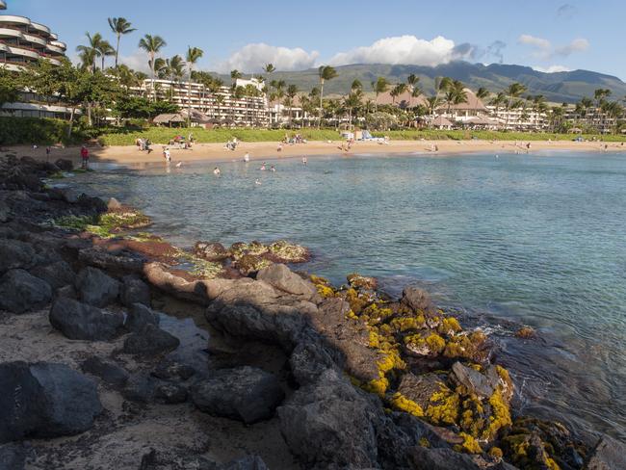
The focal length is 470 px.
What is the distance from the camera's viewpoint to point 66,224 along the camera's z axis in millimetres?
21391

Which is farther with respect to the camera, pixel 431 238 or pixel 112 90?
pixel 112 90

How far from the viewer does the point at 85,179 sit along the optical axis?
40.5 metres

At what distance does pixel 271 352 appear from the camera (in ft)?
32.8

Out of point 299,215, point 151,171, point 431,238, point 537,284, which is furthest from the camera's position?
point 151,171

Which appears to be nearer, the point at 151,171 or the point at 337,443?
the point at 337,443

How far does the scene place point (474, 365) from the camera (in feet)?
34.1

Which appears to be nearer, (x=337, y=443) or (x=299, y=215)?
(x=337, y=443)

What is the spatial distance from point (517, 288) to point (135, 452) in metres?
14.4

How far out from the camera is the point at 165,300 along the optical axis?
13203 mm

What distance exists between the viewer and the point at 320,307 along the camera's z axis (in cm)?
1233

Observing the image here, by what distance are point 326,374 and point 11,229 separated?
46.4 ft

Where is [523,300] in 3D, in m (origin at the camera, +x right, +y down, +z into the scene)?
(7.13, 2.23, 15.87)

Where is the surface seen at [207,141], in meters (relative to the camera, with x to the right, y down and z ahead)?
(-16.63, -14.81, 73.88)

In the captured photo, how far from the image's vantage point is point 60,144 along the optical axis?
5547 centimetres

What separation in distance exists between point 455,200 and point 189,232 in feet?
74.0

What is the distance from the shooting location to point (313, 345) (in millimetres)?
8852

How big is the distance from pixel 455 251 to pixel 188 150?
51804 millimetres

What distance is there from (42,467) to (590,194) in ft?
160

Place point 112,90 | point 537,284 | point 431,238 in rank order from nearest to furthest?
point 537,284
point 431,238
point 112,90

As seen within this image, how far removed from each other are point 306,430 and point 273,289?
6.11 metres

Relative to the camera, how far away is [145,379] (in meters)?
8.23

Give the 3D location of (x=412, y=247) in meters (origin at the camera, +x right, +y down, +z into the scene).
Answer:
(4.79, 0.58, 22.50)
